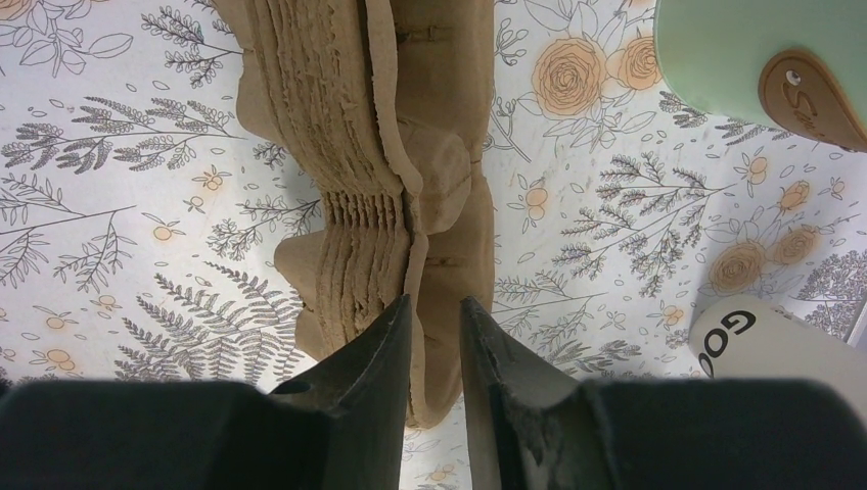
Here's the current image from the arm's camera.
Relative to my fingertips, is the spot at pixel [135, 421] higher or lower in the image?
lower

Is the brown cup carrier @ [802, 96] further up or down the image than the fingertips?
up

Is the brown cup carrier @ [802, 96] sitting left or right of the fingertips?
right

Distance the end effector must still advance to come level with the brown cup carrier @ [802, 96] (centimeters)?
6.0 cm

